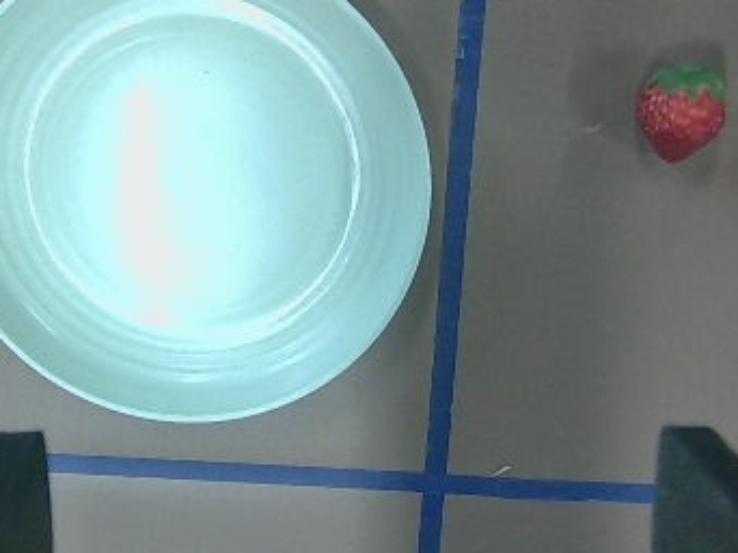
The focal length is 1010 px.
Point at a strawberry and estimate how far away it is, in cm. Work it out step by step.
Pixel: (680, 106)
Edge pixels: (658, 69), (706, 141)
Size in the image = √((706 - 658)² + (141 - 69)²) = 87 px
True size ≈ 3.3 cm
Depth = focal length · true size / size in the image = 1010 · 3.3 / 87 = 38.3 cm
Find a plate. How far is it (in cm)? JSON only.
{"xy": [182, 150], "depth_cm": 41.2}
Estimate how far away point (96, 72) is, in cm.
40.4
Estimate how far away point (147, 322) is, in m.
0.431
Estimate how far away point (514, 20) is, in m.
0.397
